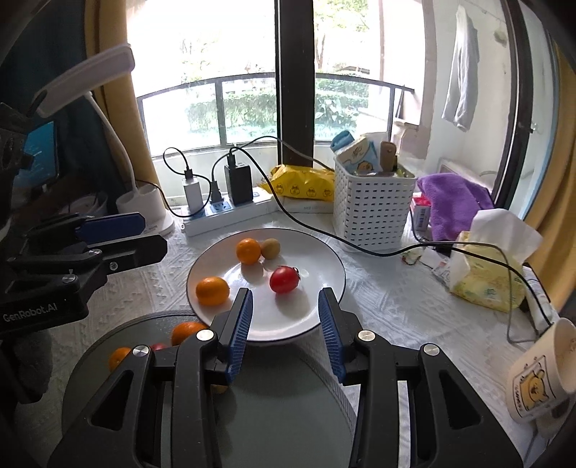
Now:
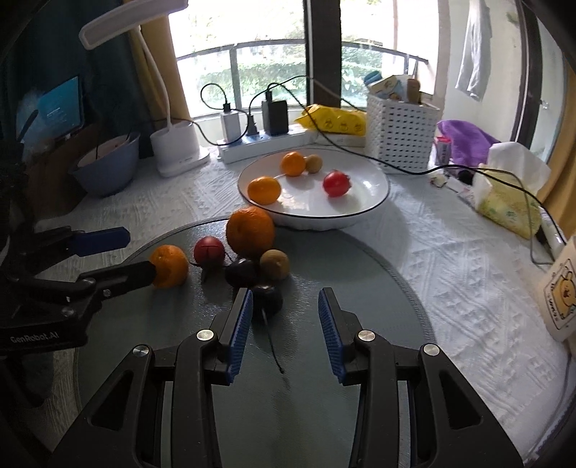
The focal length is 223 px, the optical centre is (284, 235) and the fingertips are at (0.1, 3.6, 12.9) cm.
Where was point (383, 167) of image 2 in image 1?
[348, 249]
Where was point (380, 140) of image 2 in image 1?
[346, 218]
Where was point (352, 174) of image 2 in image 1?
[309, 262]
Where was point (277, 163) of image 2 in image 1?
[234, 247]
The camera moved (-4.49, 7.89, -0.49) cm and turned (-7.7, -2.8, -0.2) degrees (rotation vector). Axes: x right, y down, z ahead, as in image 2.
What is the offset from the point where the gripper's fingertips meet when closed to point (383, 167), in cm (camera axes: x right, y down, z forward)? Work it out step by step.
In image 1: (348, 249)
Lens distortion: too large to triangulate
Depth ≈ 30.3 cm
Right of the camera ≈ 15.1 cm
Down from the camera ≈ -10.3 cm
Offset = (right, down, depth) − fingertips = (15.1, -10.3, 30.3) − (0.1, 3.6, 12.9) = (15.0, -13.9, 17.4) cm
Is that point where the fingertips would close? no
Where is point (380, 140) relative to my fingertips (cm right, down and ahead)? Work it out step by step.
In image 1: (346, 218)
Lens distortion: too large to triangulate
Depth ≈ 28.1 cm
Right of the camera ≈ 14.0 cm
Down from the camera ≈ -13.7 cm
Offset = (right, down, depth) − fingertips = (14.0, -13.7, 28.1) − (0.1, 3.6, 12.9) = (13.9, -17.3, 15.2) cm
Is that point where the fingertips would close? no
